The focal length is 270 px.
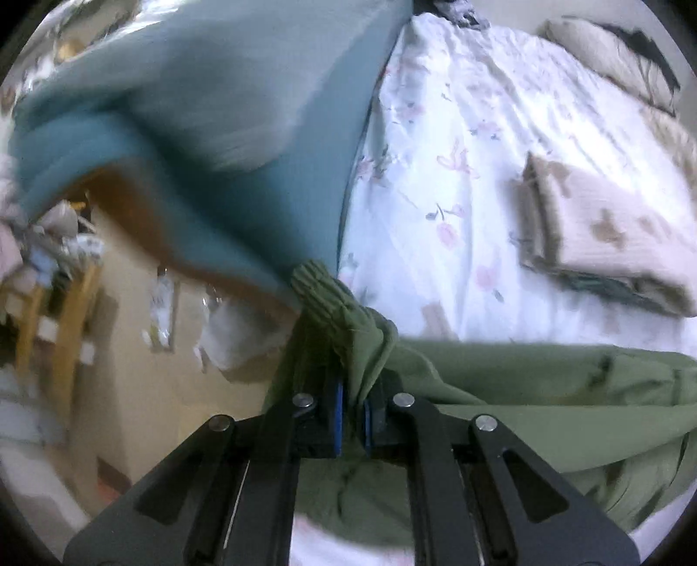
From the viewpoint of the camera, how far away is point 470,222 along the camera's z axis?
0.666 ft

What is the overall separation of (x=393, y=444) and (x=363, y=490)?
101 millimetres

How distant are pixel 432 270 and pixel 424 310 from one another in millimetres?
30

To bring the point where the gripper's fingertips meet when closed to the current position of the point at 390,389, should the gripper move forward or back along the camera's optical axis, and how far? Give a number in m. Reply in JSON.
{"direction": "back", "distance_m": 0.043}

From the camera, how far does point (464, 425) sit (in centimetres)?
6.8

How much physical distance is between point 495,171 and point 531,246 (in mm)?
88

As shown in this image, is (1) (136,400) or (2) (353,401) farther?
(1) (136,400)

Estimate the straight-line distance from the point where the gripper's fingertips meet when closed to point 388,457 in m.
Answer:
0.07

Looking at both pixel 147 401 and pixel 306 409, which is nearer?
pixel 306 409

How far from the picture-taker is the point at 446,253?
19.4 centimetres

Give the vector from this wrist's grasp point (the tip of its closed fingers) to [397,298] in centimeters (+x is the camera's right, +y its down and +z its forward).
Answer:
(3.4, -2.1, 5.6)

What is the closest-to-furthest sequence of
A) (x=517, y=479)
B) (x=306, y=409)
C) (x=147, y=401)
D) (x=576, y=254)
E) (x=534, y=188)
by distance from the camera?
(x=517, y=479), (x=306, y=409), (x=576, y=254), (x=534, y=188), (x=147, y=401)

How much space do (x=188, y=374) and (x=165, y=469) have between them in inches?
31.14

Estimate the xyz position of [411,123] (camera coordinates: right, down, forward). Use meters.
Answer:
(0.065, -0.163, 0.242)

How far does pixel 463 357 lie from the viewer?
0.537 feet

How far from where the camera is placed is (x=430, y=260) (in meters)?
0.19

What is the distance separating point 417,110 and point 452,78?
170 millimetres

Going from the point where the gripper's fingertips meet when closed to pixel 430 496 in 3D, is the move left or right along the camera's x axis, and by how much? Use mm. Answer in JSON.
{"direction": "right", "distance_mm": 17}

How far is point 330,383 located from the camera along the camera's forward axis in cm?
8.7

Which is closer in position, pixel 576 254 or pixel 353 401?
pixel 353 401

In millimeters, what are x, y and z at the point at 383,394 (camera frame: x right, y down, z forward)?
(11, 39, 84)

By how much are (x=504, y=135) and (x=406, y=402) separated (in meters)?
0.33

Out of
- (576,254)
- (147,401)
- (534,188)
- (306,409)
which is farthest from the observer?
(147,401)

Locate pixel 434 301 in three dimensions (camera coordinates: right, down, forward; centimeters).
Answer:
(6.2, 1.6, 18.7)

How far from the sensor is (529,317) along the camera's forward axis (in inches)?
7.22

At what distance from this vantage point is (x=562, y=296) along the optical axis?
0.18 meters

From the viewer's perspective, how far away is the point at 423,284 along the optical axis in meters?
0.19
